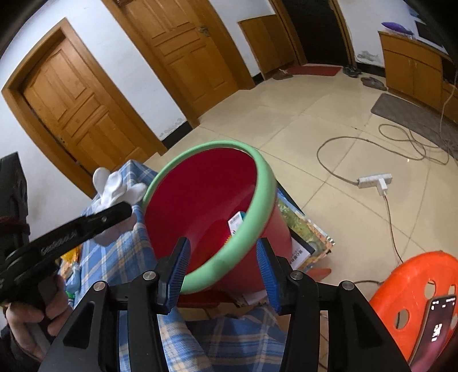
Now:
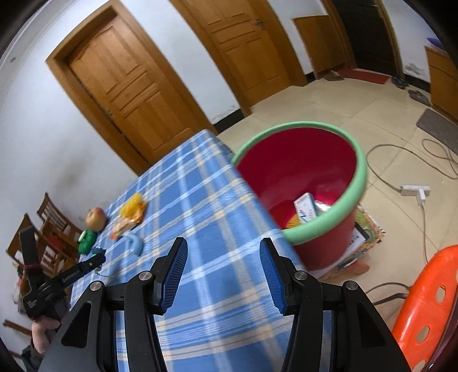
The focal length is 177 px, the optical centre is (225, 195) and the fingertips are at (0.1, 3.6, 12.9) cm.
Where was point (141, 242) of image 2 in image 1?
[80, 284]
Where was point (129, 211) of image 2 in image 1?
[68, 257]
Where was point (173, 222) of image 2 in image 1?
[96, 267]
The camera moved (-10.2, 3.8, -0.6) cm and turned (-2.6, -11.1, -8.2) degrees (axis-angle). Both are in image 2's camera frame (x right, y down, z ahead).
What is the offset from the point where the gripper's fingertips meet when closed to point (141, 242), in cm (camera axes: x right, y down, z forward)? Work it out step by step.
Match in image 1: (80, 284)
Lens distortion: too large to triangulate
Estimated depth ~ 26.6 cm
Right of the camera ~ -14.1 cm
Down from the camera ~ 7.8 cm
Offset = (right, down, depth) - fingertips = (-14.1, 7.8, 26.6) - (0.1, 3.6, 12.9) = (-14.2, 4.2, 13.7) cm
Between the fingers? no
